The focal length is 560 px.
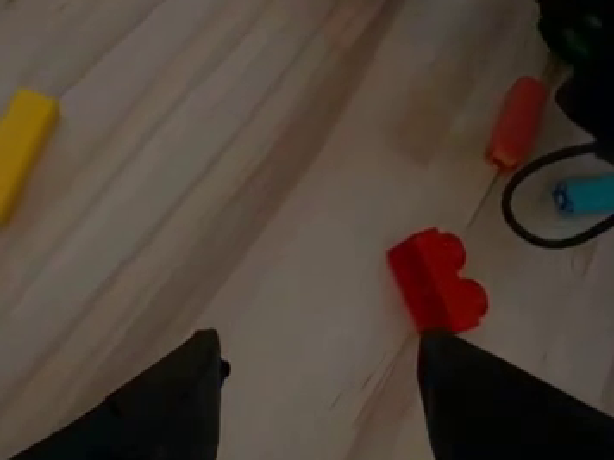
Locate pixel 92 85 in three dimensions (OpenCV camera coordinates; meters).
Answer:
(-0.131, -0.088, 0.339)

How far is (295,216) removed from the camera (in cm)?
35.1

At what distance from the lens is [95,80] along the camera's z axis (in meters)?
0.341

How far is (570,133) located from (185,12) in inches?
11.85

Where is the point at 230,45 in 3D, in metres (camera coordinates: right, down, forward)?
(-0.052, -0.123, 0.379)

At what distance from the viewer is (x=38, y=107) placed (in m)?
0.308

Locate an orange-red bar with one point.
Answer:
(514, 121)

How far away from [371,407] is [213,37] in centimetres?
25.9

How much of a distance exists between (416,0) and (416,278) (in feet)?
0.760

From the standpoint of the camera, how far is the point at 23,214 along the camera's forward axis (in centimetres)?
30.0

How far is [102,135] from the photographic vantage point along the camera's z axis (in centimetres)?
33.0

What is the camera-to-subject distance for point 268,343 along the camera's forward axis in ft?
1.041

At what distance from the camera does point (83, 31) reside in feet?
1.147

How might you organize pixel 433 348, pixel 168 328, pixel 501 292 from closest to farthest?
1. pixel 433 348
2. pixel 168 328
3. pixel 501 292

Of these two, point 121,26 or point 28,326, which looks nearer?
point 28,326

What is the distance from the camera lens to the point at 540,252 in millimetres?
399

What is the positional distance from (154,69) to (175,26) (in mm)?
37

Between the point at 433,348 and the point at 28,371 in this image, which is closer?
the point at 433,348
